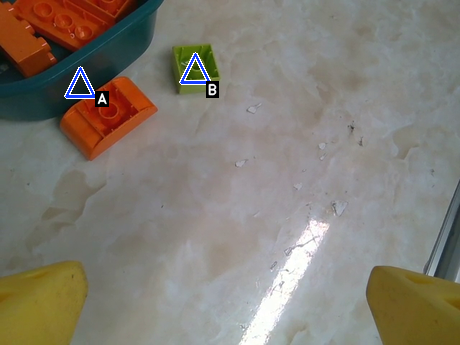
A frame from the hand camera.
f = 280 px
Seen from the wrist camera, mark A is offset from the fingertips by 0.094 m to the left.
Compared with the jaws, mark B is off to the left.
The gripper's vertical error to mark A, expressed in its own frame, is 0.047 m up.
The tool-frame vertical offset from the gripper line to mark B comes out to 0.049 m up.
